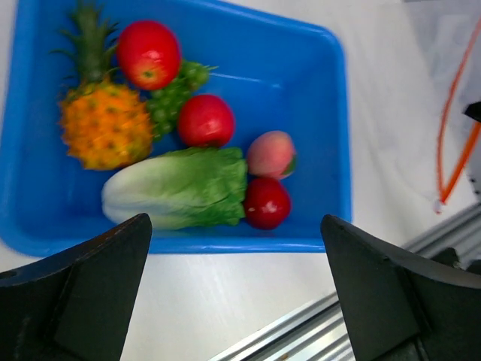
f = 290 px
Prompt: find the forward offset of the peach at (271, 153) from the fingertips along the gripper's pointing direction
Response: 217 mm

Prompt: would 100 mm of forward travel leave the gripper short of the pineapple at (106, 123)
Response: Yep

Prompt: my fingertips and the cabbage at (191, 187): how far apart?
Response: 199 mm

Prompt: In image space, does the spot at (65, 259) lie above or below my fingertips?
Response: Below

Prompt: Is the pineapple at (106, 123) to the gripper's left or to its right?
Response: Left

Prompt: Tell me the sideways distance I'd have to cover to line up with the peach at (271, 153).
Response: Right 43 mm

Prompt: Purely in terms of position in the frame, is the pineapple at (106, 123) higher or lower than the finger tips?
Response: Higher

